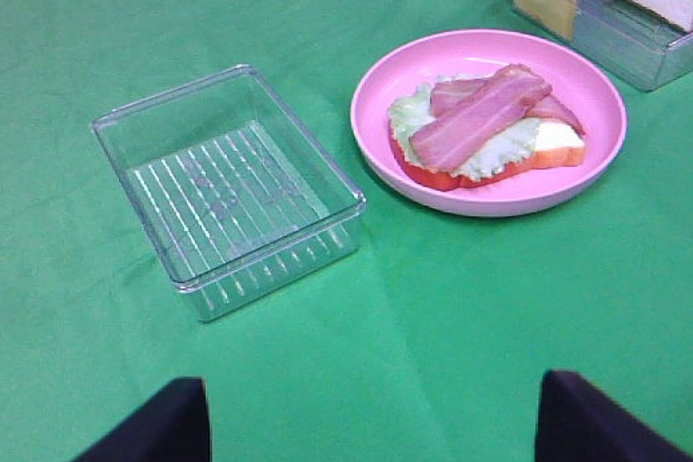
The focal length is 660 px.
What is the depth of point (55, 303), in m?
0.448
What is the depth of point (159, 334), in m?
0.427
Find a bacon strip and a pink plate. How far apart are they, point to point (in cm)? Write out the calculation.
Bacon strip: pixel (447, 142), depth ≈ 48.6 cm
Pink plate: pixel (477, 52), depth ≈ 58.2 cm
Difference across the image ≈ 10.1 cm
Depth difference = 58.2 − 48.6 = 9.6 cm
Straight-line distance = √(difference across the image² + depth difference²) = √(10.1² + 9.6²) = 13.9 cm
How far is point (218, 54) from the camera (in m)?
0.634
